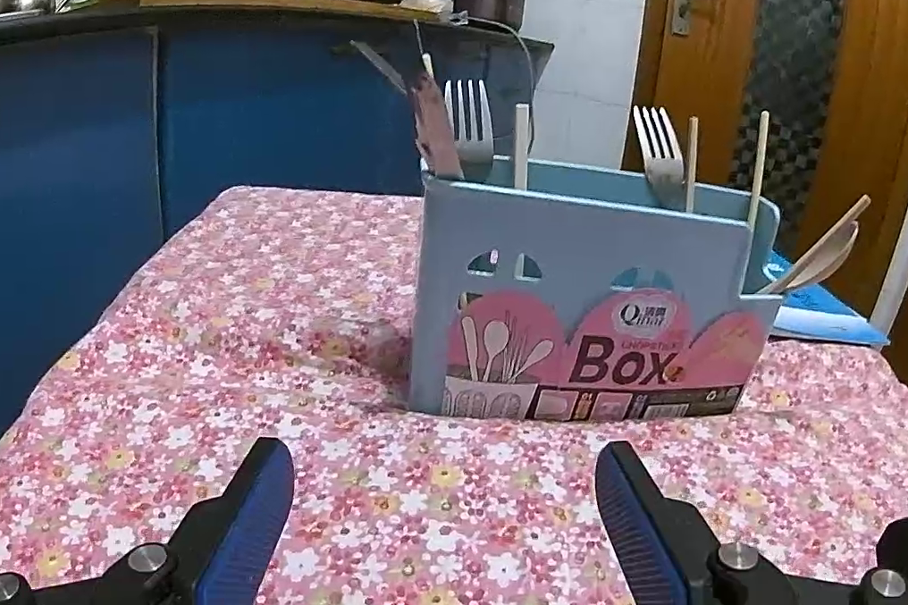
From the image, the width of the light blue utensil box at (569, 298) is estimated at 13 cm.
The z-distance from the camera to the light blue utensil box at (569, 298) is 23 cm.
